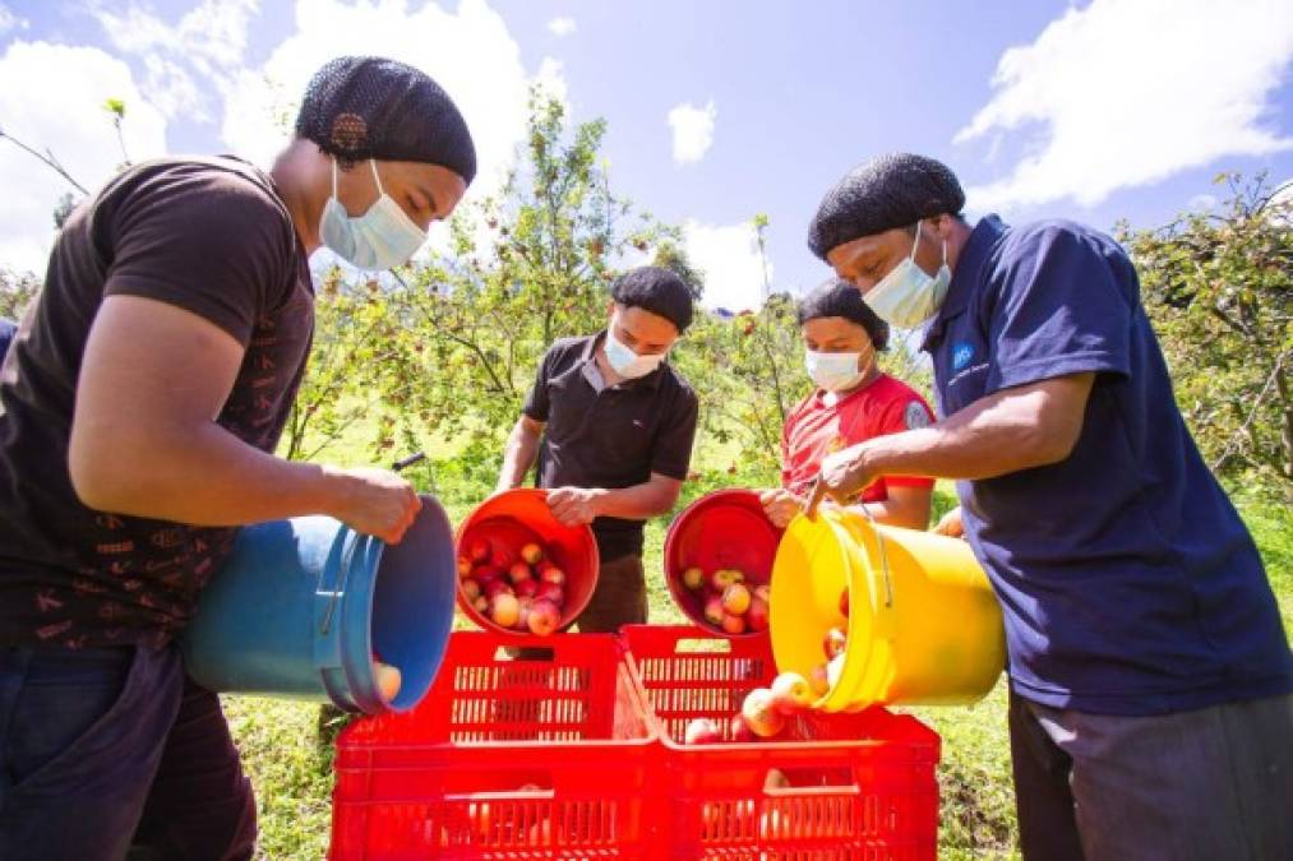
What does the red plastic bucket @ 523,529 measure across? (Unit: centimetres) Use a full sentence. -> The estimated width of the red plastic bucket @ 523,529 is 30.5 cm.
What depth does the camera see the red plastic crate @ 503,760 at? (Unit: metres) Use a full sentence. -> From the lens, the red plastic crate @ 503,760 is about 1.052 m away.
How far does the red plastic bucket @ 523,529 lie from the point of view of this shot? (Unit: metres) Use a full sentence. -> The range from the camera to the red plastic bucket @ 523,529 is 1.911 m.
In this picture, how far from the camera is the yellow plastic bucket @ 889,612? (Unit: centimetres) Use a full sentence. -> Along the camera's viewing axis, the yellow plastic bucket @ 889,612 is 111.2 cm out.
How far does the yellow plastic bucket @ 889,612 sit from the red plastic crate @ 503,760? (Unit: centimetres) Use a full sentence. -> Measured in 3D, the distance from the red plastic crate @ 503,760 to the yellow plastic bucket @ 889,612 is 50.7 cm.
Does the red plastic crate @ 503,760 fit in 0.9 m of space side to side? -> Yes
